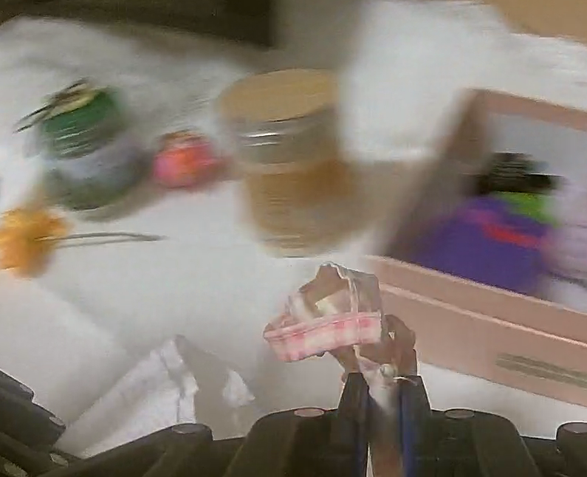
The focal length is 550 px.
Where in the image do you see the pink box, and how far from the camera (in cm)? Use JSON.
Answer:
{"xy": [567, 350], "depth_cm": 21.3}

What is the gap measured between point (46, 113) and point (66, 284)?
13.5 cm

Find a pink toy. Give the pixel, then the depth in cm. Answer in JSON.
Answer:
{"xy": [187, 156], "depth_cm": 40.4}

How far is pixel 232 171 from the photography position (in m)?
0.425

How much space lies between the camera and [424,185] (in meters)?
0.289

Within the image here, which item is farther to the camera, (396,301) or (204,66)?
(204,66)

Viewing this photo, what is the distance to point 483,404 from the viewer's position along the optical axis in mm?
239

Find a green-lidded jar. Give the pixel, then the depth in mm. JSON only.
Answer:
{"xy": [87, 149], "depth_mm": 375}

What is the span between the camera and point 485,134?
363 millimetres

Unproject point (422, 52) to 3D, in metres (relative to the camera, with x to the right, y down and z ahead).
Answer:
(0.098, -0.148, 0.413)

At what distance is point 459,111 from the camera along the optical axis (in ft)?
1.086

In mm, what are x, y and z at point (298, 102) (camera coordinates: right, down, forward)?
(2, -73, 293)

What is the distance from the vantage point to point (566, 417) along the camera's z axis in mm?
225

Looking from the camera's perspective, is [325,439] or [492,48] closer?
[325,439]

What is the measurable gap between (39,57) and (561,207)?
593 mm

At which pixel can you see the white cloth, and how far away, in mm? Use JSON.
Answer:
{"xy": [80, 306], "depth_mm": 324}

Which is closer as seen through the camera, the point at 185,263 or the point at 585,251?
the point at 585,251

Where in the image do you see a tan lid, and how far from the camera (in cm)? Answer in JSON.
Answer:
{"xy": [282, 94], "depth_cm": 30.0}

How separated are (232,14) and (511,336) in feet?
1.118

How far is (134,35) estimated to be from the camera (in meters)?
0.597

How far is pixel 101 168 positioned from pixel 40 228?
2.49 inches

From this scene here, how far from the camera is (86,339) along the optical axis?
30.2cm
